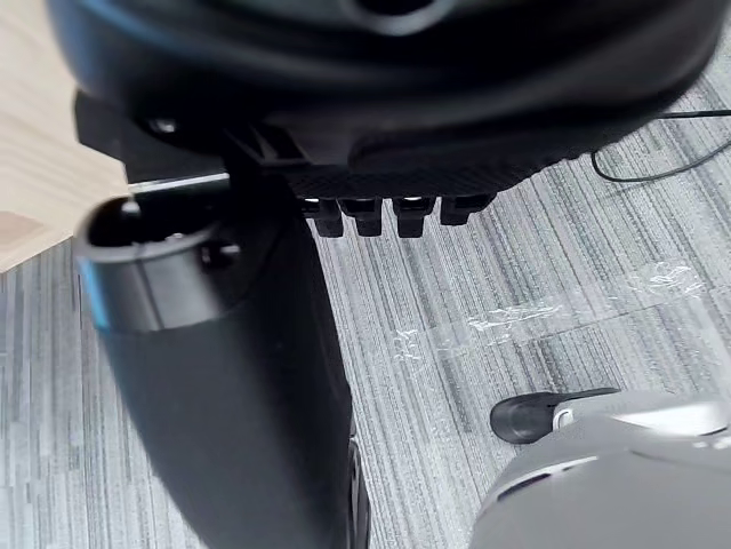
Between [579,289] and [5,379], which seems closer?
[579,289]

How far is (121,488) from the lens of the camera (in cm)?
77.0

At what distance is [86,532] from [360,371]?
0.76m

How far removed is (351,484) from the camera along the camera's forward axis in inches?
3.34

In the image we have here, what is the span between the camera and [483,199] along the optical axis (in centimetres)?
10.2

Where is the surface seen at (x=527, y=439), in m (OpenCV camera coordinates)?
(0.249, 0.258, 0.559)

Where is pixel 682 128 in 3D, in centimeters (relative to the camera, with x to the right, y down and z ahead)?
(54.3, -26.5, 59.8)

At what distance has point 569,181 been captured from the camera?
0.64 meters

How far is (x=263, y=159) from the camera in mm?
64

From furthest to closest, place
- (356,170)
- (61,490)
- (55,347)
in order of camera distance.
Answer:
(55,347)
(61,490)
(356,170)

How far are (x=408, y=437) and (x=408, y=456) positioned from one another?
3.3cm

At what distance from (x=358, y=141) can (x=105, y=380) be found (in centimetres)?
104.9

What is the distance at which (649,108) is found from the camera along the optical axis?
0.07m

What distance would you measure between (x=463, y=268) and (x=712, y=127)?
483 millimetres

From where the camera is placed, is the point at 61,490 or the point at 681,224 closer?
the point at 681,224

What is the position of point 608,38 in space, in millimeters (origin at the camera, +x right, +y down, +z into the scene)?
(36, -37, 53)

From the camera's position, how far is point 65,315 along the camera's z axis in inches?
36.32

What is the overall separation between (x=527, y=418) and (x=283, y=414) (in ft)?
1.95

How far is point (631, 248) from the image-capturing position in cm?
58.6

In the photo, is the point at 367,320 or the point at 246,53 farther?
the point at 367,320

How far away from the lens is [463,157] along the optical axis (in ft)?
0.22

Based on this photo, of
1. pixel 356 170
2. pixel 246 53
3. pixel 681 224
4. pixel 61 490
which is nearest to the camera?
pixel 246 53

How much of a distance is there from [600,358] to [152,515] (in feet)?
3.08
